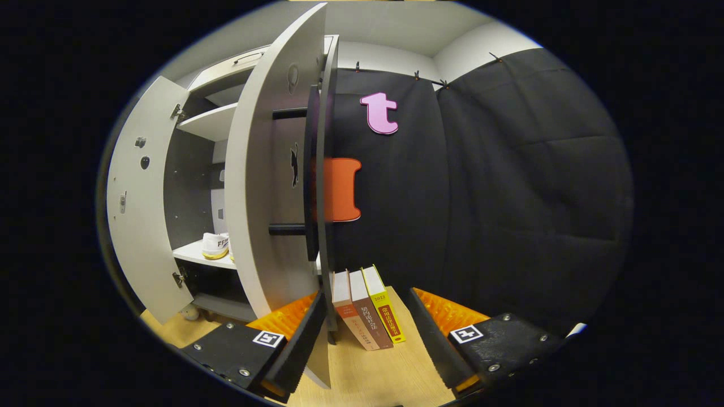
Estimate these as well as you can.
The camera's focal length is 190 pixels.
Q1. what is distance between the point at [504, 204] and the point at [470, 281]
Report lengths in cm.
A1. Around 46.9 centimeters

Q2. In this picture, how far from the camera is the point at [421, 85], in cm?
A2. Around 86.4 centimeters

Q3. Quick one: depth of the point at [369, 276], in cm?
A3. Around 47.5 centimeters

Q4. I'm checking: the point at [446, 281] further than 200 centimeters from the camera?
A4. No

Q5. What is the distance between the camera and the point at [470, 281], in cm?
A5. Around 73.7 centimeters

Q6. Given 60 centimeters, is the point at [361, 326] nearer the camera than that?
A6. Yes

